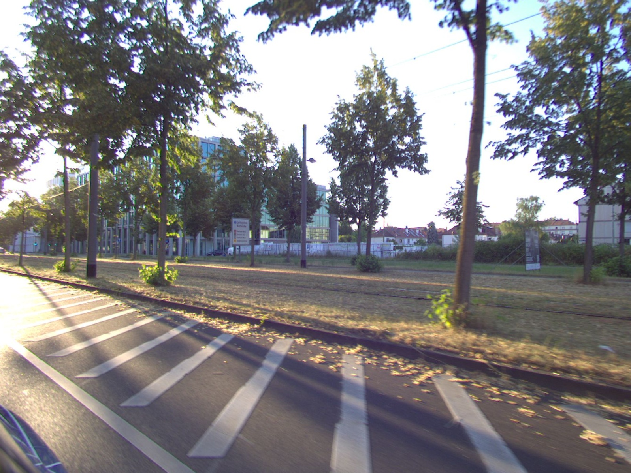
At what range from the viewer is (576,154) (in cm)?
1476

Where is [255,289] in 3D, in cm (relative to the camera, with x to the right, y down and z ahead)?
(-193, 166, 1280)

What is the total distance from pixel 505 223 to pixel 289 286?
71.3 meters

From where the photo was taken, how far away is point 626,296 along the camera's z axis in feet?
33.2

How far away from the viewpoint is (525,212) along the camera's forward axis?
71.6 m

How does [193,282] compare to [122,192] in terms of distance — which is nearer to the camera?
[193,282]

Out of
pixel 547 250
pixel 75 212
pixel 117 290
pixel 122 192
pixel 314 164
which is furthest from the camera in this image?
pixel 75 212

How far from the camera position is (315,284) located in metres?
14.6

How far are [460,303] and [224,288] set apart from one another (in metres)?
7.47

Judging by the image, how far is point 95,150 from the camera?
52.7ft

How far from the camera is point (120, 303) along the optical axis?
10.4 m

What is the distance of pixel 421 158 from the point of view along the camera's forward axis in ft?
67.3

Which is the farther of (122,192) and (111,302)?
(122,192)

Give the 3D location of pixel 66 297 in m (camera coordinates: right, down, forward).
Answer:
(-7.23, 1.74, 11.83)

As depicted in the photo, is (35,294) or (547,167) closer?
(35,294)

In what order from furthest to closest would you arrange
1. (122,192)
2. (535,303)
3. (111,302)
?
(122,192) > (111,302) > (535,303)

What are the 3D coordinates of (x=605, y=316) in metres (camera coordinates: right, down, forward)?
(5.37, 1.45, 7.07)

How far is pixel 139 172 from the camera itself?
4103 centimetres

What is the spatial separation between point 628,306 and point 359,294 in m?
6.27

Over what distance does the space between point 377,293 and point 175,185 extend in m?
26.0

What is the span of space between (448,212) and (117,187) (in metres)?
32.3

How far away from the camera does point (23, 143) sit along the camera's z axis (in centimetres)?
1662

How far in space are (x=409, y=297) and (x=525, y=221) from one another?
2806 inches
